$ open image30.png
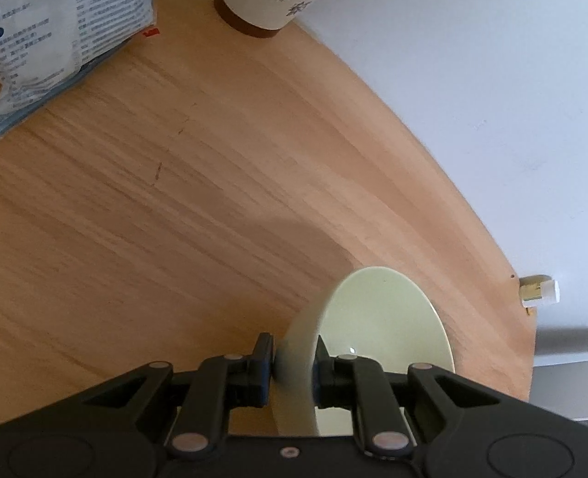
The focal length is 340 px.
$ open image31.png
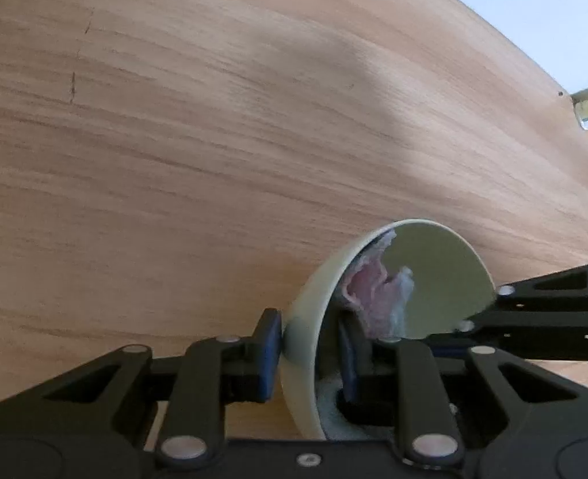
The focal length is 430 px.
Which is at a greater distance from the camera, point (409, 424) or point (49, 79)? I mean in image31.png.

point (49, 79)

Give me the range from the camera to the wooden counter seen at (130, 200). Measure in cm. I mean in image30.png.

approximately 16.8 centimetres

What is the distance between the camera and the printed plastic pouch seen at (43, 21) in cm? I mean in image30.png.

approximately 10.2 centimetres

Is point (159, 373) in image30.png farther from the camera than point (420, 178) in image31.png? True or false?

false

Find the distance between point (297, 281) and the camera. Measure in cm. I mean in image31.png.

approximately 22.2 centimetres

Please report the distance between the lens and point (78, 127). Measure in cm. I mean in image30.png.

approximately 15.6 centimetres

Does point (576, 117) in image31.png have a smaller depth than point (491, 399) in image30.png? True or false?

false

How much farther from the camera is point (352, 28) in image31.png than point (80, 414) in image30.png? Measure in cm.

21.4 centimetres

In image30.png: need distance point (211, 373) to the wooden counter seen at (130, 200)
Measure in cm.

approximately 12.0 centimetres

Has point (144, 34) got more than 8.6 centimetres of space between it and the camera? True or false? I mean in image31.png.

true

